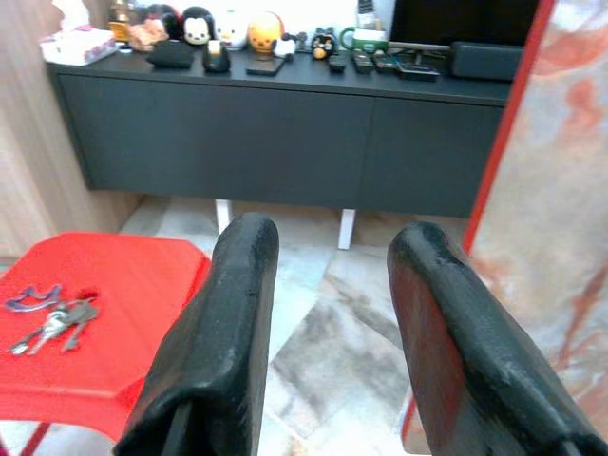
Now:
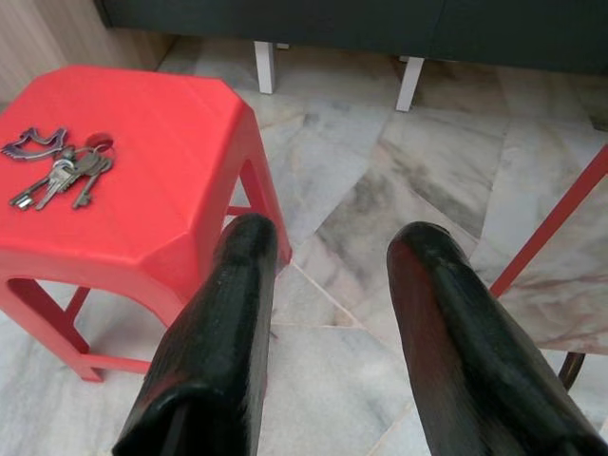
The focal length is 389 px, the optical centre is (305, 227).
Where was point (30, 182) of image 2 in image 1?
[27, 332]
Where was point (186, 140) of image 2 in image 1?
[159, 290]
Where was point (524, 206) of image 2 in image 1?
hidden
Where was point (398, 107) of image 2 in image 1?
[340, 246]
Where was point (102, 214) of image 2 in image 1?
[87, 355]
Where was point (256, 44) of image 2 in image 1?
[218, 200]
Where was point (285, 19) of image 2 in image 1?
[240, 182]
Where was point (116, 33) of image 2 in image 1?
[96, 195]
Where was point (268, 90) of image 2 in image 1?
hidden
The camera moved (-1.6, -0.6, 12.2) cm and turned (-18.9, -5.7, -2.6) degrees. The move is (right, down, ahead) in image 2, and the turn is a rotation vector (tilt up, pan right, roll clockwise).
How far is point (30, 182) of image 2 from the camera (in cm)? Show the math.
Same point in image 1: (27, 332)
Lens distortion: small
With the camera's turn undone = (27, 332) rotated by (18.9, 5.7, 2.6) degrees = (87, 188)
Shift in x = 87 − 30 = 57 px
Pixels from centre = 87 − 305 = -218 px
Depth = (focal length × move right − pixels from centre × move ahead) / shift = (389 × (-1.6) − (-218) × 12.2) / 57 = (-622.4 − (-2659.6)) / 57 = 2037.2 / 57 = 35.7 cm
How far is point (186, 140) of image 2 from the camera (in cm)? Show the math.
Same point in image 1: (159, 290)
Lens distortion: small
With the camera's turn undone = (159, 290) rotated by (18.9, 5.7, 2.6) degrees = (202, 155)
Shift in x = 202 − 186 = 16 px
Pixels from centre = 202 − 305 = -103 px
Depth = (focal length × move right − pixels from centre × move ahead) / shift = (389 × (-1.6) − (-103) × 12.2) / 16 = (-622.4 − (-1256.6)) / 16 = 634.2 / 16 = 39.6 cm
